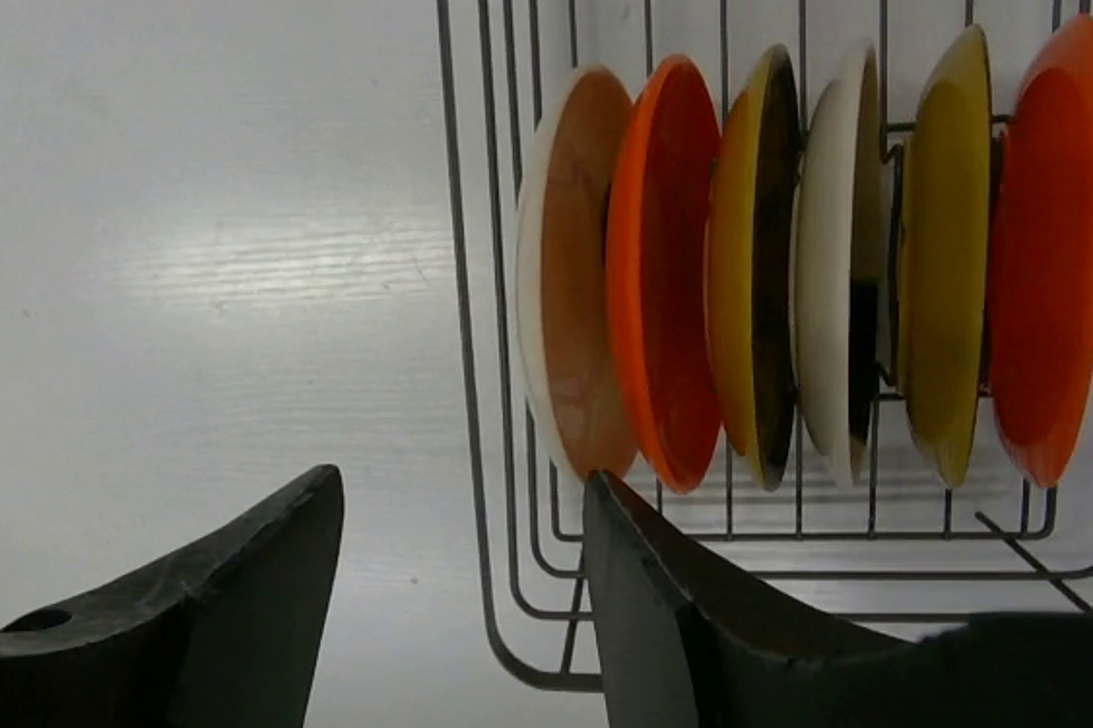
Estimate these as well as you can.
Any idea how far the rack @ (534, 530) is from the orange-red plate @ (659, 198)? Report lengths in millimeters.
That's roughly 199 millimeters.
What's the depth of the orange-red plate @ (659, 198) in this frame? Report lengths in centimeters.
That's 21.7 centimeters.
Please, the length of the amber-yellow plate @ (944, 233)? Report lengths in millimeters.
close to 129 millimeters
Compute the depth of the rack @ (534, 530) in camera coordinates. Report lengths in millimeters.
About 371 millimeters.
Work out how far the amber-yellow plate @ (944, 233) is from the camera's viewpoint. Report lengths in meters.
Around 0.206 meters.
